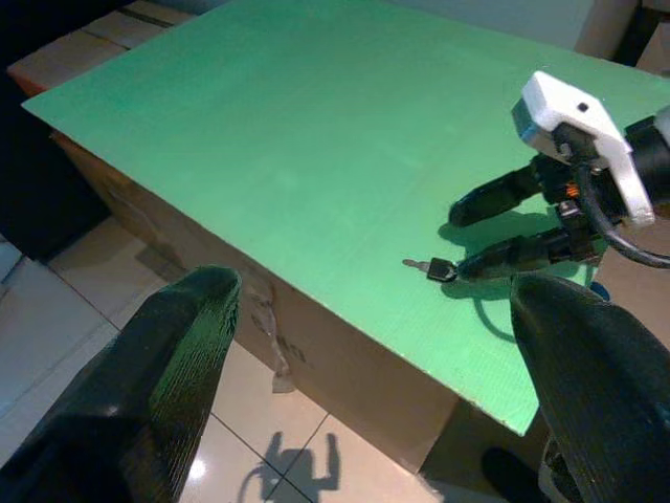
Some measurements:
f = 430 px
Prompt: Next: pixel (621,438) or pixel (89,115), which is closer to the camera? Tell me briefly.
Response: Of pixel (621,438) and pixel (89,115), the lower depth value goes to pixel (621,438).

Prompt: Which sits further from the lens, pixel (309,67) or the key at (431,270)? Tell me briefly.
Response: Looking at the key at (431,270) and pixel (309,67), the one further back is pixel (309,67).

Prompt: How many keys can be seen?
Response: There is one key in view.

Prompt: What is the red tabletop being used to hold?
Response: The tabletop is actually green, and a small key is on it.

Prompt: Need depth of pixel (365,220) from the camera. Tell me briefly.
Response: From the lens, pixel (365,220) is about 0.361m away.

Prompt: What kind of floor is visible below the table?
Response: The floor is covered in pale, shiny tiles.

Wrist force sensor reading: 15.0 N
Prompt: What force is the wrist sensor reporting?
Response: The wrist sensor is reporting a force of 15.0 N.

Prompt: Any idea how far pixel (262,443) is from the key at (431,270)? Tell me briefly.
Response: The distance separating pixel (262,443) and the key at (431,270) is roughly 0.581m.

